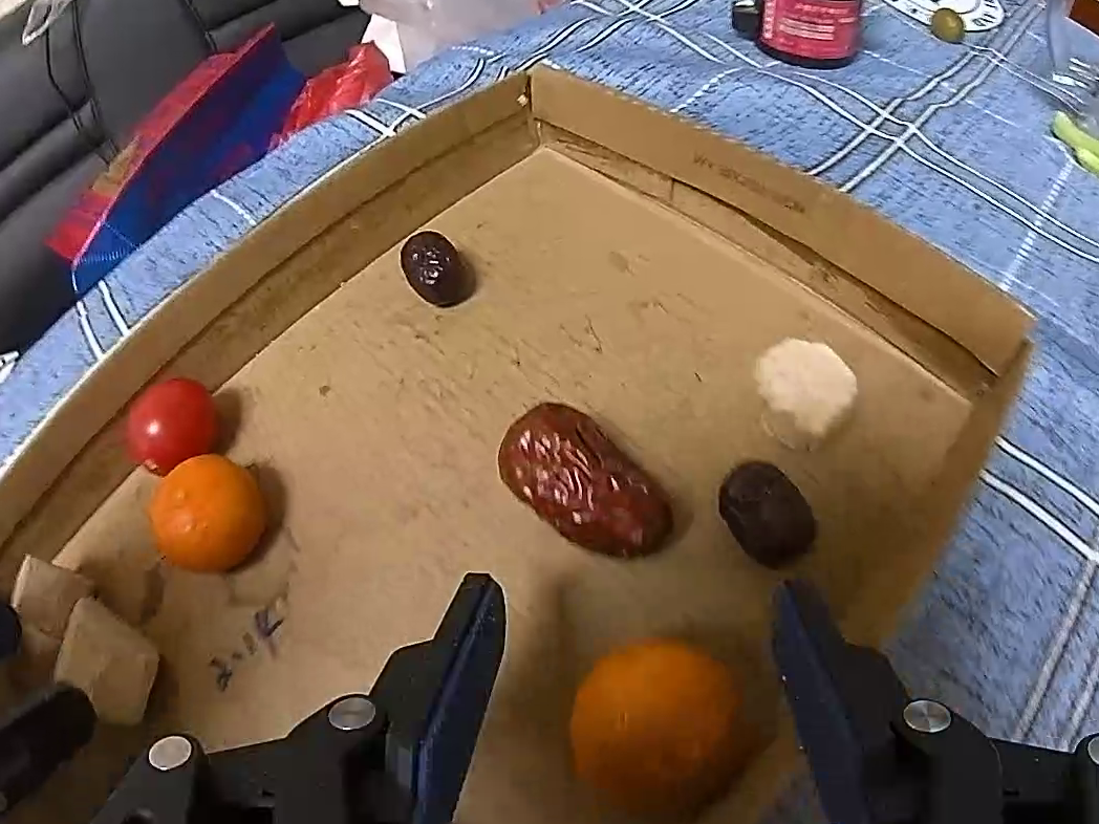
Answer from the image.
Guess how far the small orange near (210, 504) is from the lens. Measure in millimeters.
140
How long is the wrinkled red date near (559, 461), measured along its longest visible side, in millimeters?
44
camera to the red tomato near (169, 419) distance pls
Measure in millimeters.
155
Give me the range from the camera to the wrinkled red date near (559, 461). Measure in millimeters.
146
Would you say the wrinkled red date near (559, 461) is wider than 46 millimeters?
No
